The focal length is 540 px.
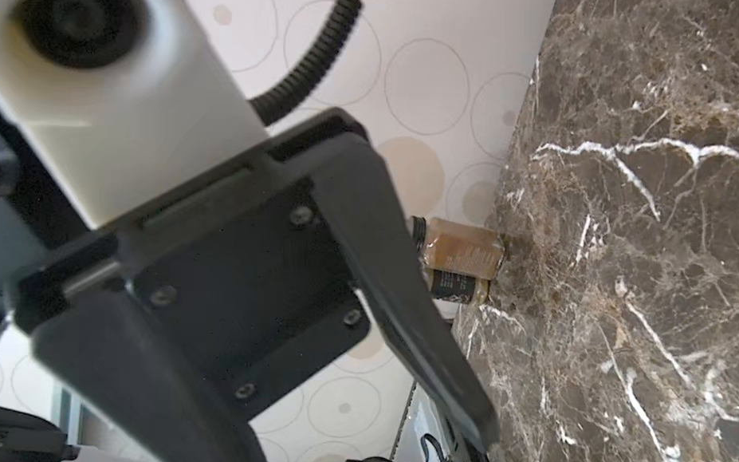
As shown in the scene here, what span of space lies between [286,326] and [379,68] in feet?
1.721

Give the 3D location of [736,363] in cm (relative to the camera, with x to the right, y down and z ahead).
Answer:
(19.8, 6.6, 24.8)

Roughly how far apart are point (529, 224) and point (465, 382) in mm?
429

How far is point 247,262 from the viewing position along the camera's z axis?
0.161 meters

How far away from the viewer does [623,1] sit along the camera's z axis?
439 mm

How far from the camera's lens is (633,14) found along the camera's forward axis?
16.43 inches

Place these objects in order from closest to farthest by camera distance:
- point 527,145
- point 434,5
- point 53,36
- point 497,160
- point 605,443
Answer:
point 53,36 < point 605,443 < point 527,145 < point 434,5 < point 497,160

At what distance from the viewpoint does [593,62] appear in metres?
0.468

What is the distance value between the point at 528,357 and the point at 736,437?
24.6cm

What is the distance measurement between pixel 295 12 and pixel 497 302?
0.364 metres

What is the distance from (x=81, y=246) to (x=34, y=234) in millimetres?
81

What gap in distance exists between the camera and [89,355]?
140mm

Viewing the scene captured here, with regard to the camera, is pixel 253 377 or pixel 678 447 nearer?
pixel 253 377

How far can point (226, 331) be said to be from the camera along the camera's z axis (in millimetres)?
171

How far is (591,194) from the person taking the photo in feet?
1.394

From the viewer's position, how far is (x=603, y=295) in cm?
38.0

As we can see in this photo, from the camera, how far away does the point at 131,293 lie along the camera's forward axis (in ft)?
0.491

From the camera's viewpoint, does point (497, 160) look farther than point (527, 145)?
Yes

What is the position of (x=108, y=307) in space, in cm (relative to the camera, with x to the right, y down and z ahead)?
(-5.8, 1.8, 14.5)

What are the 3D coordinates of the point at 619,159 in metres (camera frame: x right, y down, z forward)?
(0.197, -0.055, 0.396)

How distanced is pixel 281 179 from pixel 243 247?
0.066 ft

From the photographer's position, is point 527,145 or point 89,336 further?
point 527,145

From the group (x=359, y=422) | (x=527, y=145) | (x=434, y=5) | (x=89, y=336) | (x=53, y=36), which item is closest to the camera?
(x=53, y=36)
